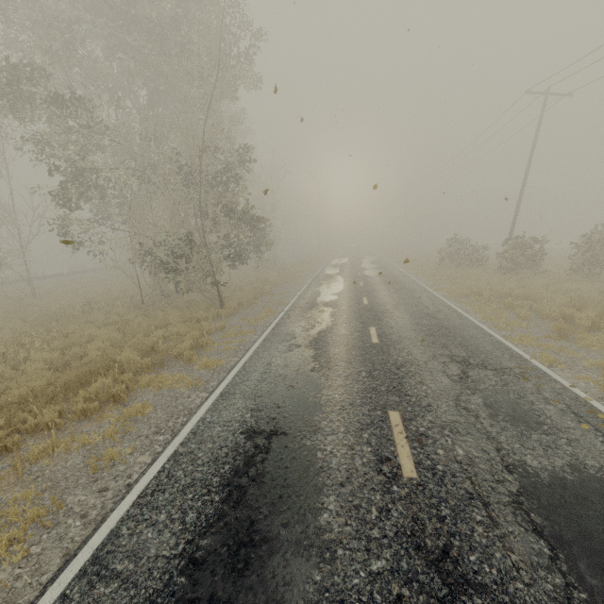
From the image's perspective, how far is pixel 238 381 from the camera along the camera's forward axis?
23.0 feet

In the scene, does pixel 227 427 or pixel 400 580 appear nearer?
pixel 400 580

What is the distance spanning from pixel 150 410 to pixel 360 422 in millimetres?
4349

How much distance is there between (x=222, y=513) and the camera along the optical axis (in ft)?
11.8

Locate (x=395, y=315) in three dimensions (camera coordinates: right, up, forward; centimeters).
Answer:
(355, -52, 1141)

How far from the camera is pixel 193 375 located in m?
7.92

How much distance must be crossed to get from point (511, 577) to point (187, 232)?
14.4 meters

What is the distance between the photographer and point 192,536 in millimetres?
3336

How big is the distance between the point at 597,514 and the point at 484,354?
4.70 metres

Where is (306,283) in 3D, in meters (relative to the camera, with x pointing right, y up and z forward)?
(0.30, 1.30, 21.36)

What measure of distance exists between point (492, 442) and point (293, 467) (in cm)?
294

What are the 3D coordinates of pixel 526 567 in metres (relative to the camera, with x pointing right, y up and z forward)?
(2.08, -2.47, 2.80)

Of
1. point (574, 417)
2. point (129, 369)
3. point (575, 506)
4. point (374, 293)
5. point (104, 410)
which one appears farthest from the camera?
point (374, 293)

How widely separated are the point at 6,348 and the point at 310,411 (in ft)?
34.3

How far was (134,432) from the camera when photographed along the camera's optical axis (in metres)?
5.62

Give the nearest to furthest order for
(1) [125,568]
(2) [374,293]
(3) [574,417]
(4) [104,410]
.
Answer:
(1) [125,568] → (3) [574,417] → (4) [104,410] → (2) [374,293]

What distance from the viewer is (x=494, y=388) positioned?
6.00m

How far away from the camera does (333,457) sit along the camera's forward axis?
433 centimetres

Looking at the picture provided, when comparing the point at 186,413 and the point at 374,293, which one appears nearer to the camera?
the point at 186,413

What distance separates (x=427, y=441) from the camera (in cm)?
454

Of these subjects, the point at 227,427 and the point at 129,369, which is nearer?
the point at 227,427

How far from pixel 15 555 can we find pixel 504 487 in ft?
19.0

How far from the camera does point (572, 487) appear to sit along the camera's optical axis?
12.0 ft
